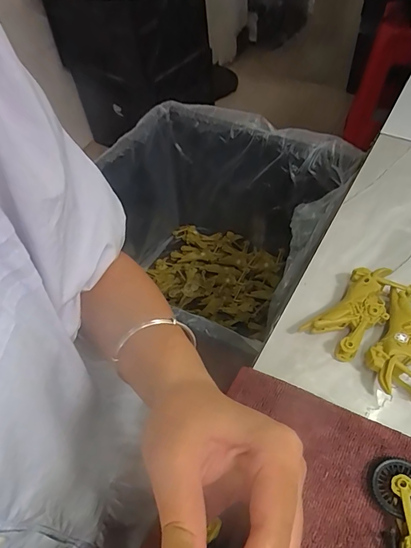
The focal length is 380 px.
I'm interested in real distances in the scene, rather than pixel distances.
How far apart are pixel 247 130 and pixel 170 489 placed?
0.68m

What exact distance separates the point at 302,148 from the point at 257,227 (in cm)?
21.6

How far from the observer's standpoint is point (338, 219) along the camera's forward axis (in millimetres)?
416

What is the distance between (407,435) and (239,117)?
0.65 m

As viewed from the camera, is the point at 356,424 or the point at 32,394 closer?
the point at 32,394

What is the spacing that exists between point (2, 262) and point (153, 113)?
0.64 metres

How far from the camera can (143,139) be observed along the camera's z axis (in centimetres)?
75.6

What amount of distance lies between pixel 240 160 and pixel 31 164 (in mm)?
600

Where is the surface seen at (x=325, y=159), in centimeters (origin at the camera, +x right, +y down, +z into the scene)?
(20.6, -18.5, 65.5)

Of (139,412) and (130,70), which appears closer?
(139,412)

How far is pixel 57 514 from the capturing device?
0.829 feet

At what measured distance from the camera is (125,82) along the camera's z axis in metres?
1.65

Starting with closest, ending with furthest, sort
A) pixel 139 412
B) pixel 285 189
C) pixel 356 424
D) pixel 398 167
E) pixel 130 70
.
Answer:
pixel 356 424
pixel 139 412
pixel 398 167
pixel 285 189
pixel 130 70

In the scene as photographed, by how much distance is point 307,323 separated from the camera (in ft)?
1.00

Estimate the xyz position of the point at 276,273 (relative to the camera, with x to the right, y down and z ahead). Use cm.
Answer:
(16.5, 0.4, 84.4)

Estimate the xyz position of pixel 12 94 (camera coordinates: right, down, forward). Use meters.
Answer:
(-0.087, -0.080, 0.204)

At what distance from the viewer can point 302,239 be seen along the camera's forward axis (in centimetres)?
64.2

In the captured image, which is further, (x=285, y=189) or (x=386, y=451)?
(x=285, y=189)

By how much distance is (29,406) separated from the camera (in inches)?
8.38

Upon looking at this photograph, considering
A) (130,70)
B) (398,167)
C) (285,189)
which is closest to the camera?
(398,167)

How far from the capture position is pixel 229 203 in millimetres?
852

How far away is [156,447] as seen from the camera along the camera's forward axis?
0.16 metres

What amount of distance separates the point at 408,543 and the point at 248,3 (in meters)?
2.91
